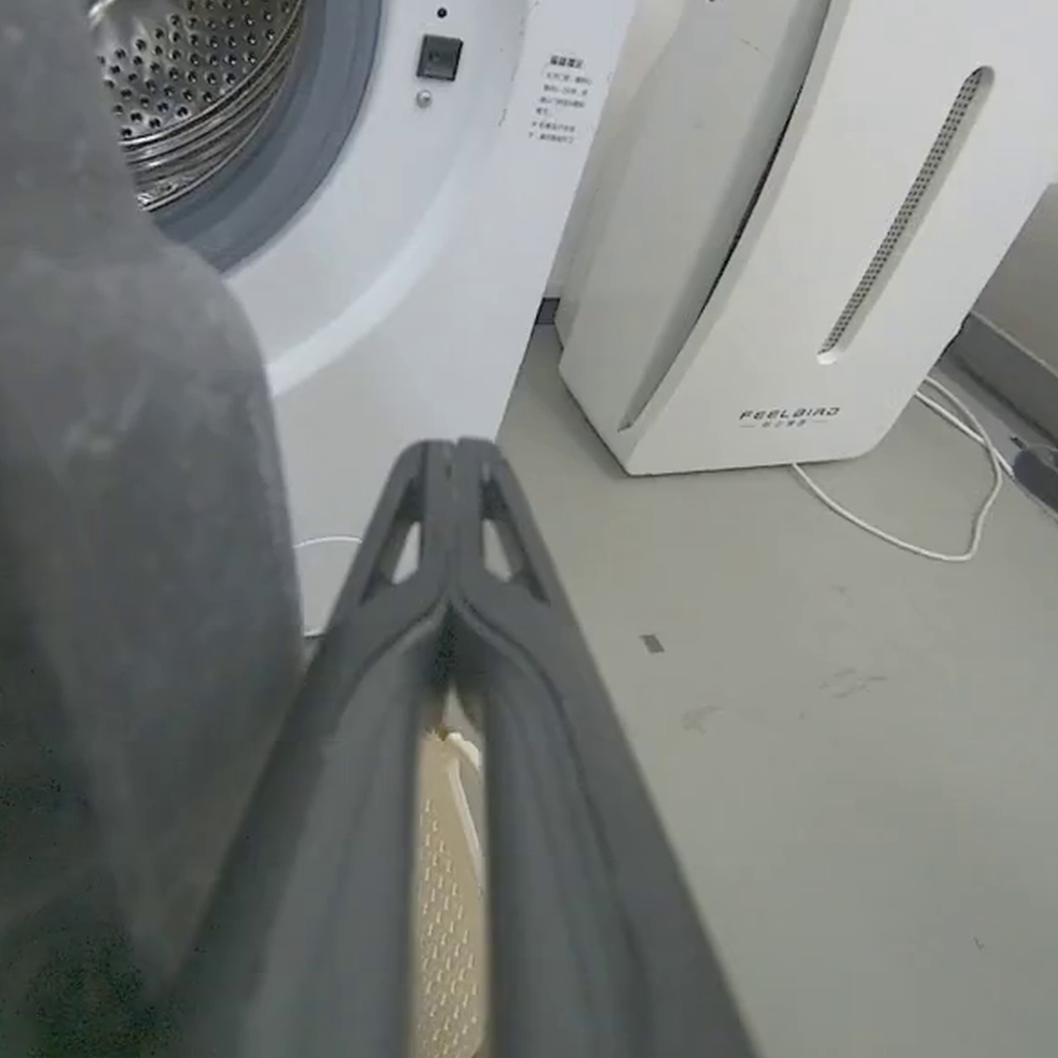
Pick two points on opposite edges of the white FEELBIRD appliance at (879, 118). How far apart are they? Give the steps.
Real span ≈ 38.9 cm
Opposite edges: (679, 27), (1039, 192)
Span in pixels = √((1039 - 679)² + (192 - 27)²) = 396 px
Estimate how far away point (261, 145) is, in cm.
48.2
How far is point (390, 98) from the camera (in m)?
0.470
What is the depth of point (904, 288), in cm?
91.2
